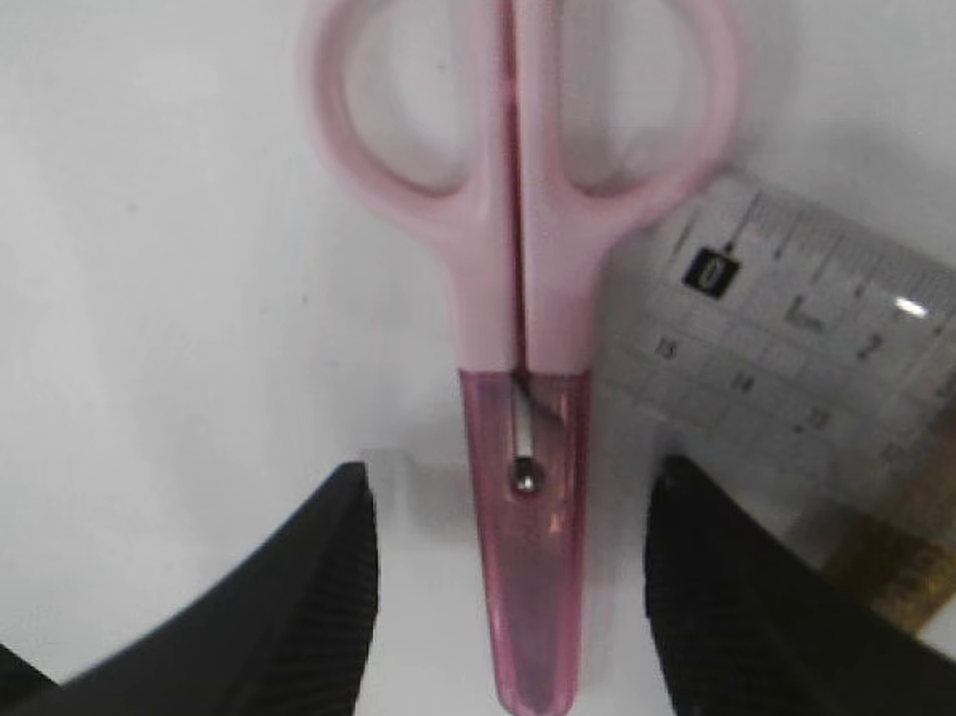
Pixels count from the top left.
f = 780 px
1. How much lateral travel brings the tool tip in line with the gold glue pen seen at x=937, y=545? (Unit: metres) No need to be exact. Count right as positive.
+0.06
